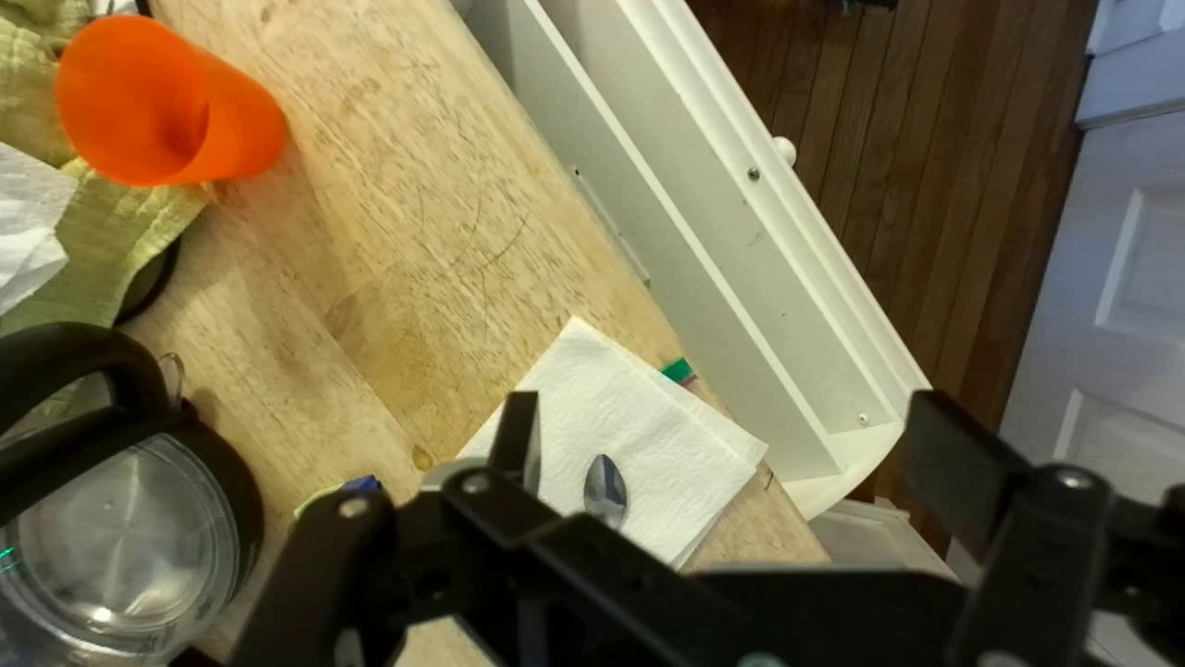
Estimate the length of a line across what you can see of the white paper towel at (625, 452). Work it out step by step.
Physical size: about 14.3 cm
Opposite edges: (520, 382), (718, 515)
Size in the image = sqrt((718 - 520)^2 + (515 - 382)^2) = 239 px
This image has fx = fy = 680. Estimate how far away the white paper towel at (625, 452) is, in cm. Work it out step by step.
Distance from the camera = focal length * physical size / size in the image = 680 * 14.3 / 239 = 40.7 cm
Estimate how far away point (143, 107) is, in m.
0.357
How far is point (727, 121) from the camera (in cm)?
48.4
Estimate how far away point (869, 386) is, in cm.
51.0
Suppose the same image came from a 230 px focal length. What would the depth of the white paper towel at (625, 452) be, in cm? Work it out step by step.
Distance from the camera = focal length * physical size / size in the image = 230 * 14.3 / 239 = 13.8 cm
